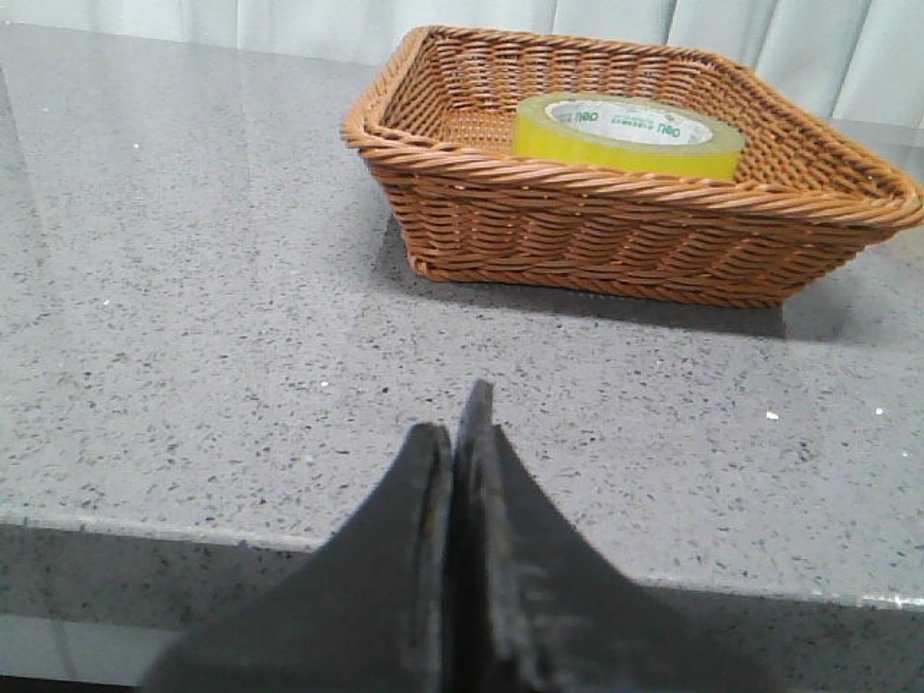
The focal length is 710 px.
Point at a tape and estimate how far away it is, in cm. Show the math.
Location: (556, 130)
Endpoints: (515, 120), (742, 147)
Apparent size = sqrt((742 - 515)**2 + (147 - 120)**2) = 229 px
Actual size ~ 10.4 cm
Distance from the camera = focal length * actual size / apparent size = 710 * 10.4 / 229 = 32.2 cm
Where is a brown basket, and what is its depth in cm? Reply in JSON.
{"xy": [485, 215], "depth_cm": 28.2}
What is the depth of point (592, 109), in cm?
38.5
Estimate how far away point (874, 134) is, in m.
0.695
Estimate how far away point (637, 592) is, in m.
0.070
